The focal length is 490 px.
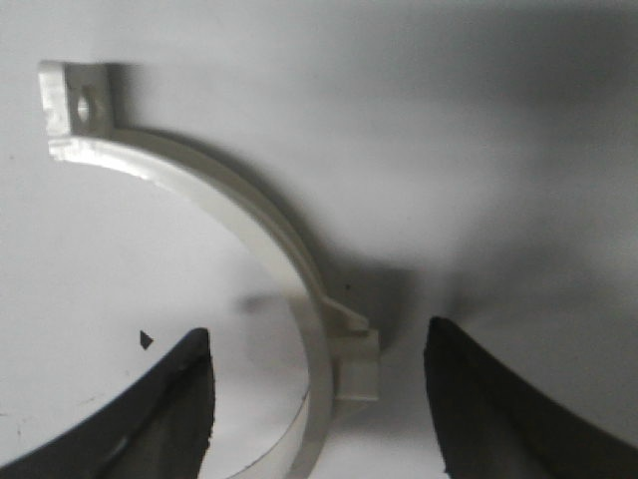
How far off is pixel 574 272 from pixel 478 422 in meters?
0.066

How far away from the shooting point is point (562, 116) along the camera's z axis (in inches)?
4.77

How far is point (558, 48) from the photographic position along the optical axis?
11.7cm

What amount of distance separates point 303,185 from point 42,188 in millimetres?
69

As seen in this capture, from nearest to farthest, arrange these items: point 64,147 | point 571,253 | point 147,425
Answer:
point 147,425 → point 64,147 → point 571,253

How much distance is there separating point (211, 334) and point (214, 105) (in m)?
0.064

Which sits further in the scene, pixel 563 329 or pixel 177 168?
pixel 563 329

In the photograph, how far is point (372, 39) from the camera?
0.387 feet

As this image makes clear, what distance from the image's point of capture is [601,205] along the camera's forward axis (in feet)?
0.416

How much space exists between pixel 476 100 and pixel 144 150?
7.9 cm

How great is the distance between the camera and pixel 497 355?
13.9cm

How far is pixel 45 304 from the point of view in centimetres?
14.0

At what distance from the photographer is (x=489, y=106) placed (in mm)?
121

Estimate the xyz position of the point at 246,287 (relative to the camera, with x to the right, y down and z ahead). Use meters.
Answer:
(-0.019, 0.017, 0.136)

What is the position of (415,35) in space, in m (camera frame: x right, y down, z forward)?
(0.024, -0.046, 0.118)

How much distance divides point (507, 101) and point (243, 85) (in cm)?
6.5

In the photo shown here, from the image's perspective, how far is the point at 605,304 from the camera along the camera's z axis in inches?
5.27

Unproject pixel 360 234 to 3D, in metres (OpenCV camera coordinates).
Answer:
(0.012, 0.002, 0.130)

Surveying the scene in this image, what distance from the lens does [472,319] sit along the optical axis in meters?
0.136

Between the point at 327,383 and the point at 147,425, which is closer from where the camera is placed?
the point at 147,425

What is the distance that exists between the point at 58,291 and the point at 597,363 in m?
0.152

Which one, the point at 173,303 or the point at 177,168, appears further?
the point at 173,303

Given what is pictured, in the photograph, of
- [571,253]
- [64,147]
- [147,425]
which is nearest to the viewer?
[147,425]
